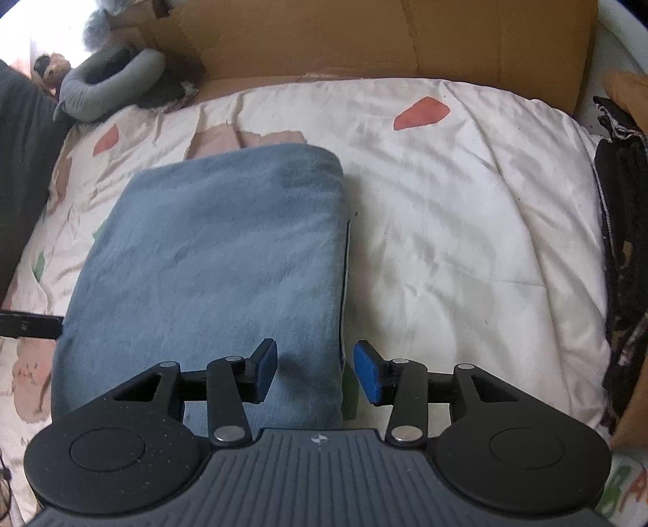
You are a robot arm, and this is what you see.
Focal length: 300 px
Of the pair the point at [295, 479] and the point at [464, 337], the one farther out is the point at [464, 337].
As far as I can tell, the point at [442, 367] is 189 millimetres from the camera.
The picture puts the point at [556, 138] at a depth of 233 millimetres.
Along the camera's viewing axis, the point at [96, 97] is 434 millimetres out.
The picture puts the point at [338, 43] at a depth of 374 millimetres.
The point at [462, 348] is at a depth of 189 millimetres.
The point at [96, 97] and the point at [464, 337] are 789 millimetres apart.
